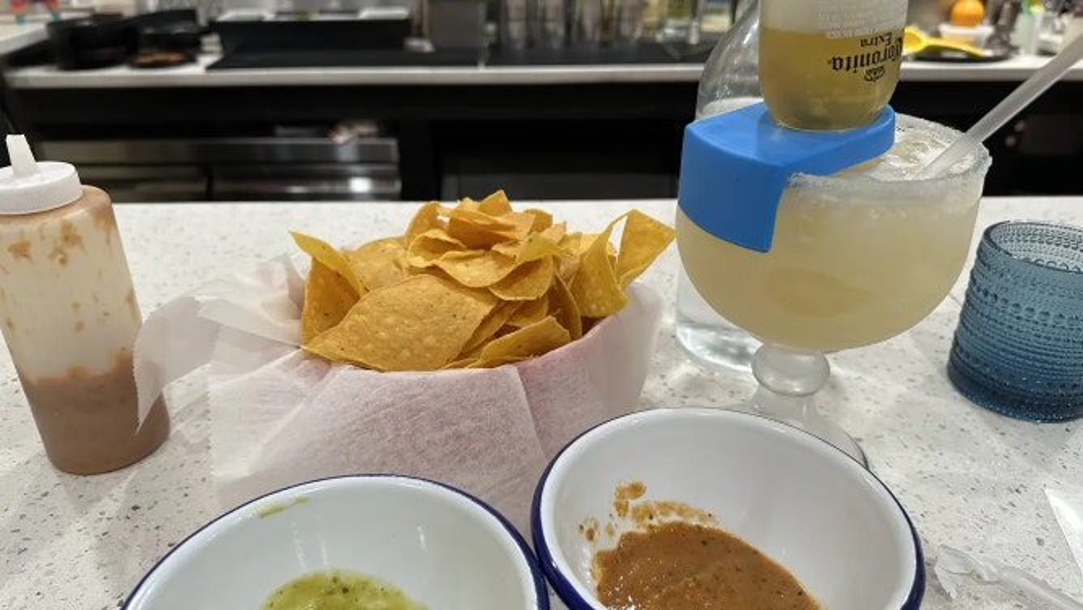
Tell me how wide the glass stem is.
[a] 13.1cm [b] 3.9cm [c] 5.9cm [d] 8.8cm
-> b
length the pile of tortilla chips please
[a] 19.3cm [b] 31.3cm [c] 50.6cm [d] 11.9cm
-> a
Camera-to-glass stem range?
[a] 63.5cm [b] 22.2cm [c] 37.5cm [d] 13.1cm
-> a
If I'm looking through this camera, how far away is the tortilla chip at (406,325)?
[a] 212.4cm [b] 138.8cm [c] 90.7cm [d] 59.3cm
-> d
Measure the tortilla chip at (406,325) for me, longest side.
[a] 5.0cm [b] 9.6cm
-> b
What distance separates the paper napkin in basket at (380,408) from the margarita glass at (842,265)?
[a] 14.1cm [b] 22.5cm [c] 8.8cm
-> b
